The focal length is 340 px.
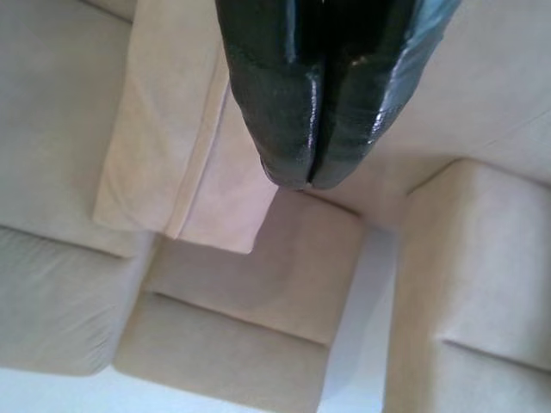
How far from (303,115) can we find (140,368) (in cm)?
97.0

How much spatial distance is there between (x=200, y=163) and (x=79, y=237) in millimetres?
262

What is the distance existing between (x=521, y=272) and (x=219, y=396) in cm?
79.4

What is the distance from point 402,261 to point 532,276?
0.288 meters

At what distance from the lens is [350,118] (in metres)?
0.062

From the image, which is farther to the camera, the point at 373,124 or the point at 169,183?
the point at 169,183

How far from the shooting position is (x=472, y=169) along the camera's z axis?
0.810m

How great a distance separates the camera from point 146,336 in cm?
86.0

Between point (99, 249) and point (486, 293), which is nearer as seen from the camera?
point (99, 249)

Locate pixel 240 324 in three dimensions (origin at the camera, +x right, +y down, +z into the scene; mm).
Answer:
(-103, 295, 925)

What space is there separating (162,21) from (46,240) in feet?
1.286

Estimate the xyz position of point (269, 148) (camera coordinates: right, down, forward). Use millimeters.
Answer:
(-2, -13, 70)

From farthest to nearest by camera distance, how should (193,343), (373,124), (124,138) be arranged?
(193,343), (124,138), (373,124)

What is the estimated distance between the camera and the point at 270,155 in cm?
7.2

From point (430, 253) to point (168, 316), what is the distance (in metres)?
0.657

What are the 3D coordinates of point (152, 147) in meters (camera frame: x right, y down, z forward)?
(-0.172, -0.090, 0.471)

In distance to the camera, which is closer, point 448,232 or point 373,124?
point 373,124

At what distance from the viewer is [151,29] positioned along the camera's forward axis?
0.421 meters

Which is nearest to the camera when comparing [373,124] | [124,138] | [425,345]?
[373,124]

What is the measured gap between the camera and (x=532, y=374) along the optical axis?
0.790 m

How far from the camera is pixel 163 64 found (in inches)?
16.86

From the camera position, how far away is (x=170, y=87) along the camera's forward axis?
0.436 meters

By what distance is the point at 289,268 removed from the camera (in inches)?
38.61
